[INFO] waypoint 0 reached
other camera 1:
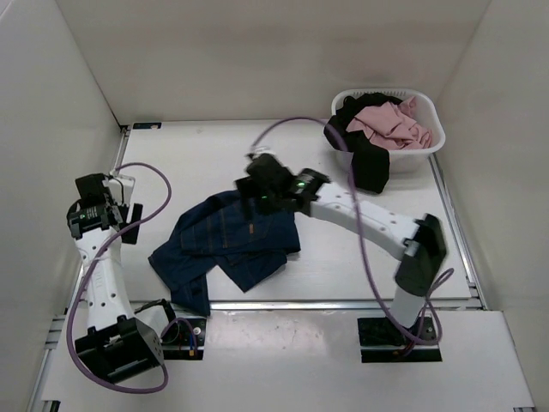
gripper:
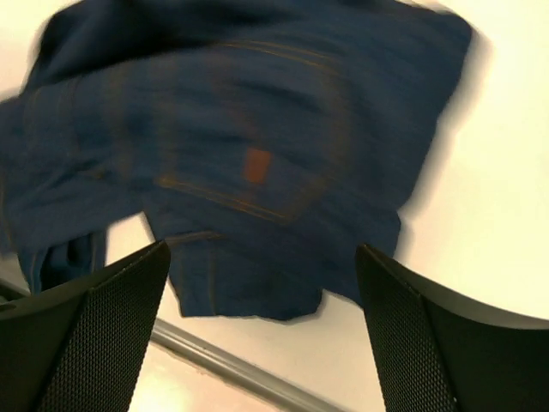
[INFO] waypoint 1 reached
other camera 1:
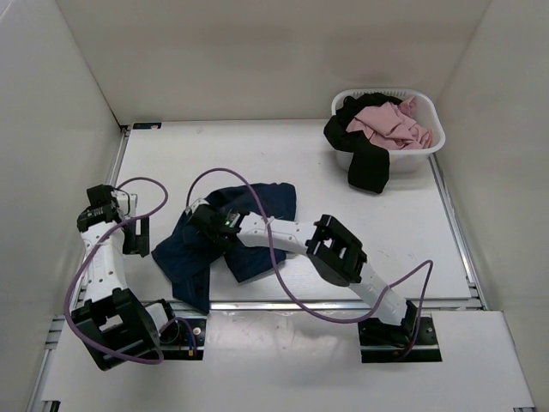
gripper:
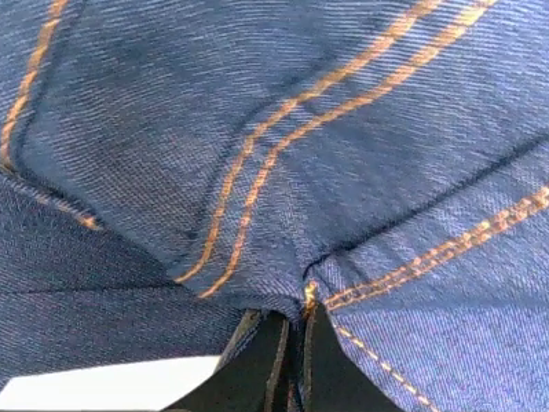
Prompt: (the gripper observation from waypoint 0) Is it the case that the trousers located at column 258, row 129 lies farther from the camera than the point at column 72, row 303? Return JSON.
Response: {"result": true}

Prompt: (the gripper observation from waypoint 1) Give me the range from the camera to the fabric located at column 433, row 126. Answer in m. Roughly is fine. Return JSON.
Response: {"result_m": 0.12}

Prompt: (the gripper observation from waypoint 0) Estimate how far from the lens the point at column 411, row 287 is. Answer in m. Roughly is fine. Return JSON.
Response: {"result_m": 0.09}

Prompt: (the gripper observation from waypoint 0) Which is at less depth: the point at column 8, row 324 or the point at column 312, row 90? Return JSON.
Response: {"result": "point at column 8, row 324"}

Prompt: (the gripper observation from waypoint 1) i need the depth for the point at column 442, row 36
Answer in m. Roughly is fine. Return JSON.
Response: {"result_m": 0.11}

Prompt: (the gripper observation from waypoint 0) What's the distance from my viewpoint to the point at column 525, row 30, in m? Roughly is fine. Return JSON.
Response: {"result_m": 0.26}

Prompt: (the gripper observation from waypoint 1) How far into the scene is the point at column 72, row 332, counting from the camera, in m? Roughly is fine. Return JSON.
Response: {"result_m": 0.14}

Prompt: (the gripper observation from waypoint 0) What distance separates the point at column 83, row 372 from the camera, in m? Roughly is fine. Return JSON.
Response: {"result_m": 0.08}

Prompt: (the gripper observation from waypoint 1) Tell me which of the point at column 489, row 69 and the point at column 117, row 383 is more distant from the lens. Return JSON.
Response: {"result": "point at column 117, row 383"}

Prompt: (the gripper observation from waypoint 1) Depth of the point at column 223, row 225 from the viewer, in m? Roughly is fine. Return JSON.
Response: {"result_m": 0.12}

